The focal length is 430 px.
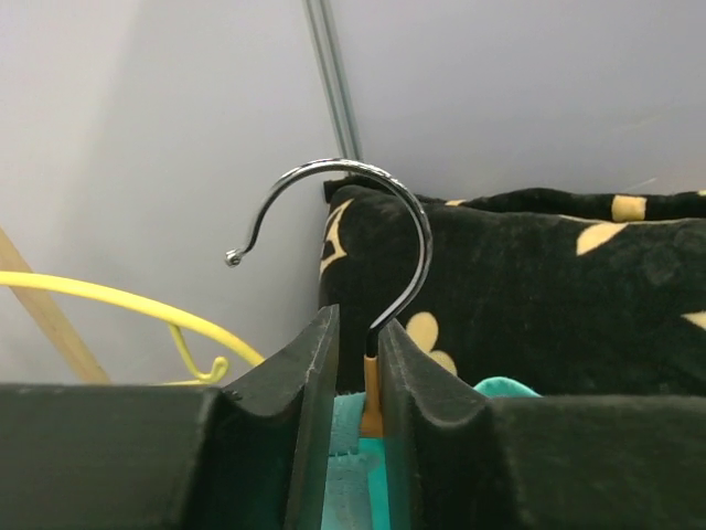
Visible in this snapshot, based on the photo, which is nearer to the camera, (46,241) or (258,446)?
(258,446)

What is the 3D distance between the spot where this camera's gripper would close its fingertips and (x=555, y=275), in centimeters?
35.1

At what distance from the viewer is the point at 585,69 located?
50.1cm

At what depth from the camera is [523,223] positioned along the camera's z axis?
0.502 meters

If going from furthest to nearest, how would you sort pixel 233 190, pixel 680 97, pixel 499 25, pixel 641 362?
pixel 233 190
pixel 499 25
pixel 680 97
pixel 641 362

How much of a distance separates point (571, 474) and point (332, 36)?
764 mm

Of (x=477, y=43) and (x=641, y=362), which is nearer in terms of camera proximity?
(x=641, y=362)

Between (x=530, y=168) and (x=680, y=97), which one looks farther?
(x=530, y=168)

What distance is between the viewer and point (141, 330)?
58.1cm

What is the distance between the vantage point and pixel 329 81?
717 mm

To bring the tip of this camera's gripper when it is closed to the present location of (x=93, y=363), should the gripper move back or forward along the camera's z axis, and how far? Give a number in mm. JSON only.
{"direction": "forward", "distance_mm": 221}

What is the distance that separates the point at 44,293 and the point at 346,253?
0.371 metres

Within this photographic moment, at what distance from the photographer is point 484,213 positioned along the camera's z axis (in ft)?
1.810

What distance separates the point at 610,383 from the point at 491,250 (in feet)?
0.592

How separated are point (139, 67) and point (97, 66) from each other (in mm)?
47

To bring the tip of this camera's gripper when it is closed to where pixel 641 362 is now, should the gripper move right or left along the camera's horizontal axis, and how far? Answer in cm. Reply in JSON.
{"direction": "right", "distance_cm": 24.9}

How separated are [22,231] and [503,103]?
60.3 cm

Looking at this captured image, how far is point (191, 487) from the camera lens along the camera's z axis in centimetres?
3.0

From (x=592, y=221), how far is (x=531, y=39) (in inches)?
9.28

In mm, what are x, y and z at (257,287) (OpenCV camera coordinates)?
(-168, 31, 711)

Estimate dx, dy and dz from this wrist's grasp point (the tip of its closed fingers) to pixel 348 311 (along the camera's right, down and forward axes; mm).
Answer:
(-16, 41, 454)

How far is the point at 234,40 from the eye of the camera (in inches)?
23.67

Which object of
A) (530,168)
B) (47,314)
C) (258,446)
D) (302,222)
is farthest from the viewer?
(302,222)

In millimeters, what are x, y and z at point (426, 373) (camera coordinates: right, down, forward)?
(14, 22, 91)

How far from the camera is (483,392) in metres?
0.171

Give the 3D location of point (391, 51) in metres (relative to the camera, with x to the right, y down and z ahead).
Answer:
(0.047, -0.326, 0.643)

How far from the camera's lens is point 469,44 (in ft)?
1.866
